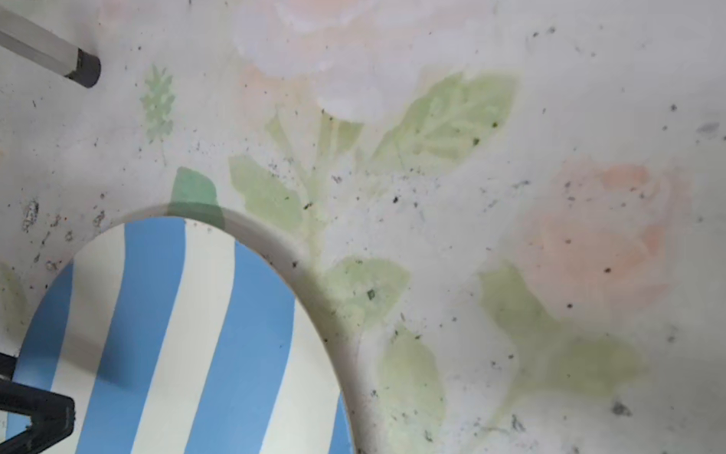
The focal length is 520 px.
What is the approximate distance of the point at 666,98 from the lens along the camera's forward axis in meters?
0.162

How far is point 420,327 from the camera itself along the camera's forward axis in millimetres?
180

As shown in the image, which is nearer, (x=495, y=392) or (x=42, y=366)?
(x=495, y=392)

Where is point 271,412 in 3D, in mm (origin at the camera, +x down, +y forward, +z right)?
(69, 198, -37)

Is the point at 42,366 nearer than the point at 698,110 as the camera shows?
No

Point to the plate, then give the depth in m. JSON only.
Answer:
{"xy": [194, 430], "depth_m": 0.212}

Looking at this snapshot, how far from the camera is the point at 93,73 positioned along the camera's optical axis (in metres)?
0.261

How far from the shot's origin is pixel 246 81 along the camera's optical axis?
225 mm

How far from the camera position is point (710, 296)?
15.0 centimetres

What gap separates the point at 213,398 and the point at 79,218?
0.120m

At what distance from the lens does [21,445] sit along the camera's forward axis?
7.27 inches

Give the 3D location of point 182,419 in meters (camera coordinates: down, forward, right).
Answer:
(0.079, 0.215, -0.080)

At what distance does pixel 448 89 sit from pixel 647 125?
0.063 m

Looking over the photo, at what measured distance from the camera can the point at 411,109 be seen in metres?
0.193

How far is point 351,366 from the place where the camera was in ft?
0.619

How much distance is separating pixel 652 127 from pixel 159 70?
206mm

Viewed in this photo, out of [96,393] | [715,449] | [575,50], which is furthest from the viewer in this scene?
[96,393]

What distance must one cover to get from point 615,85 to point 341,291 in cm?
10.9
